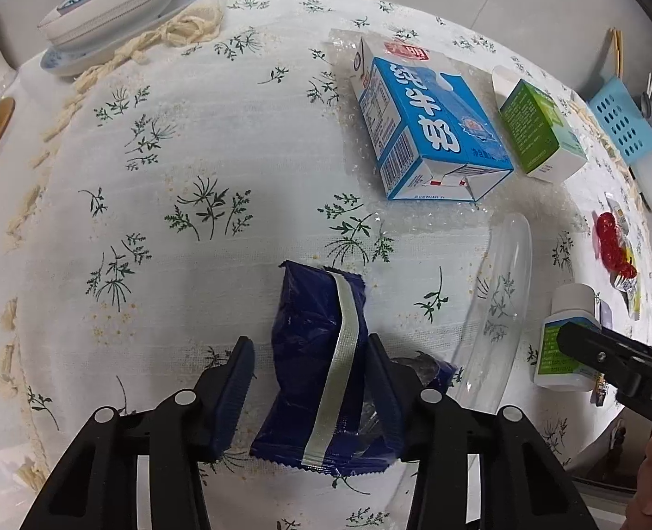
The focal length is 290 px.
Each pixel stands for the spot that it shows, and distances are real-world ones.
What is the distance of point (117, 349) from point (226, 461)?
0.255 ft

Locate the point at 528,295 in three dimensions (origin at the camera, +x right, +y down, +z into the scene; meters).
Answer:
(0.141, 0.019, 0.160)

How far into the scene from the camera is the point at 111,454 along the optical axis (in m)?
0.04

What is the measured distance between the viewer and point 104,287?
0.381ft

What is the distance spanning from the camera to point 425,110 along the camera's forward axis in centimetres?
12.1

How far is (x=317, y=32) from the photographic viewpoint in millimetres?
202

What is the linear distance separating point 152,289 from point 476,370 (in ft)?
0.59

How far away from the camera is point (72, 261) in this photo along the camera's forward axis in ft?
0.38

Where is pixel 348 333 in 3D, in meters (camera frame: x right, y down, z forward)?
(0.009, 0.027, 0.110)

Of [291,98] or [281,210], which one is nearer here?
[281,210]

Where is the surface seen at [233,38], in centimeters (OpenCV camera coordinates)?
(-7.6, -20.1, 18.1)

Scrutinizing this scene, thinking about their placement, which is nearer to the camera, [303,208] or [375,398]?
[375,398]

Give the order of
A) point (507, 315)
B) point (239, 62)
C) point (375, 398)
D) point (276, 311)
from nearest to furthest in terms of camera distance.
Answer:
point (375, 398) → point (276, 311) → point (507, 315) → point (239, 62)

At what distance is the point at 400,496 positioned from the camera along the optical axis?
113 mm

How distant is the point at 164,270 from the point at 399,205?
0.13m

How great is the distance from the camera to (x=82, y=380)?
0.327 feet

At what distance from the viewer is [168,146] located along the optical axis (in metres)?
0.14

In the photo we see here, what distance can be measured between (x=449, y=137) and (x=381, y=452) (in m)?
0.14

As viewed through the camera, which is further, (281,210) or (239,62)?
(239,62)

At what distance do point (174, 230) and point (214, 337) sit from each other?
5.9 centimetres

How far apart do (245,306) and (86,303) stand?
92 mm

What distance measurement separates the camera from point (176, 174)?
14.0 cm

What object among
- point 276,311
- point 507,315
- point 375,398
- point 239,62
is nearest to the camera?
point 375,398
